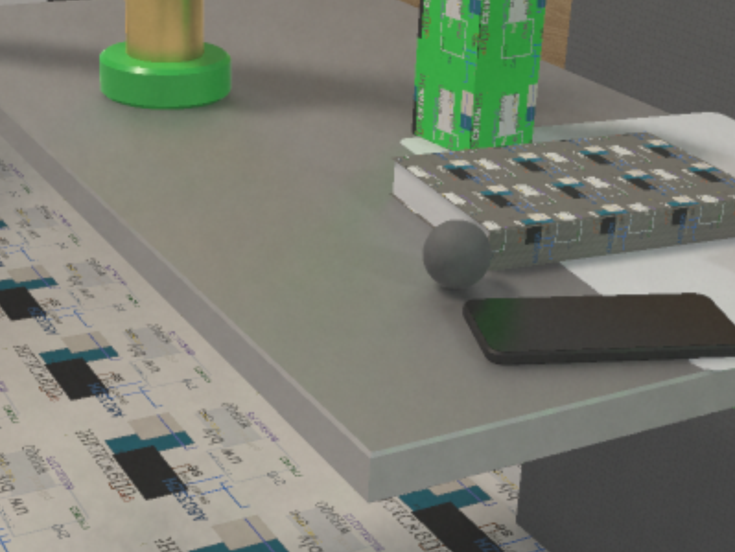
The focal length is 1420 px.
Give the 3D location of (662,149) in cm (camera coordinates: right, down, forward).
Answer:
(22.1, -9.4, 107.0)

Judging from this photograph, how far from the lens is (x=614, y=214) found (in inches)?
36.93

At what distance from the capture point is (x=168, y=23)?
3.932 ft

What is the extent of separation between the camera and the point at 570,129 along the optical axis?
1204 mm

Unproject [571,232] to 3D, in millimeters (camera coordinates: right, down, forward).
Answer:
(133, -28, 928)

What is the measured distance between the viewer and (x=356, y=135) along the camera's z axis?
1165mm

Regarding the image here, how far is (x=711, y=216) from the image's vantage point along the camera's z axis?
0.972 meters

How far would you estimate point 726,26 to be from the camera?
167.4 centimetres

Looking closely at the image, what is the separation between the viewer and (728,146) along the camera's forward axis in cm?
118.0

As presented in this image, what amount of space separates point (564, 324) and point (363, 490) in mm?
183

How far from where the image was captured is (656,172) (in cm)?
102.2

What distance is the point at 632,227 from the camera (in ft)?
3.107

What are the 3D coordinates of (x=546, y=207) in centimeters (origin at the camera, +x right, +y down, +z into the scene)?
(11.9, -4.6, 94.5)
